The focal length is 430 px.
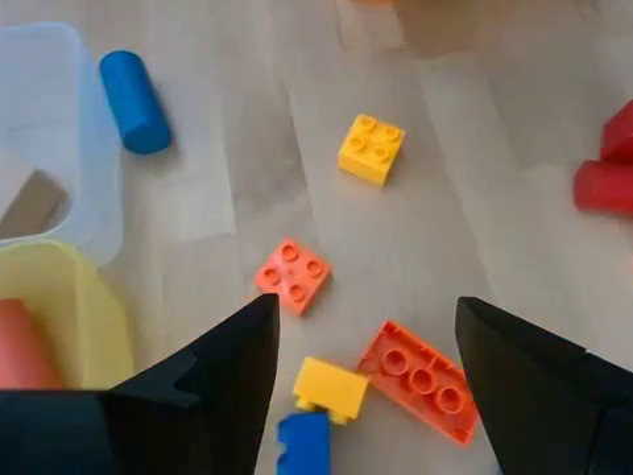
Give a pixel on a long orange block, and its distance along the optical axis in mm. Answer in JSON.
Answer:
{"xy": [421, 383], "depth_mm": 212}

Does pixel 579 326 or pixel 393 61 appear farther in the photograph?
pixel 393 61

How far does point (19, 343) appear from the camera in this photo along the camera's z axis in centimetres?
20.8

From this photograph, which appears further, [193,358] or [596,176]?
[596,176]

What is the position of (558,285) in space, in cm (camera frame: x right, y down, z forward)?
(14.3, 2.9, 25.1)

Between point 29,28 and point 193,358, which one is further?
point 29,28

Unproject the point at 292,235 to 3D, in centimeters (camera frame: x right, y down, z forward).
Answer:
(-1.5, -0.1, 26.0)

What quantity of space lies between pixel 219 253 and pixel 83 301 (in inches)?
3.44

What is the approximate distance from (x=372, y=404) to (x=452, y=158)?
6.40 inches

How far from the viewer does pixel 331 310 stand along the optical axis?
244 mm

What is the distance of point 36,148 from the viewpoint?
278 millimetres

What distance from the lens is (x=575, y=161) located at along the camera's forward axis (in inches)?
11.07

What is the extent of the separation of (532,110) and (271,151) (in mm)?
184

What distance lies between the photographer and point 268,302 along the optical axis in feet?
0.327

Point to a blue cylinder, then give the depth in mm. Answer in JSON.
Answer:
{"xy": [133, 102], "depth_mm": 262}

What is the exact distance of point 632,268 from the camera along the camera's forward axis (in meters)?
0.255

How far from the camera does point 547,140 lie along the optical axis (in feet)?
0.942

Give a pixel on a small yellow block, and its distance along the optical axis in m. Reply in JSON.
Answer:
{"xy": [331, 387], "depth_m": 0.199}

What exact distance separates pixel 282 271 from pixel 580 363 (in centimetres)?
17.4

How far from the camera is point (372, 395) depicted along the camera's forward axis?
0.227 m
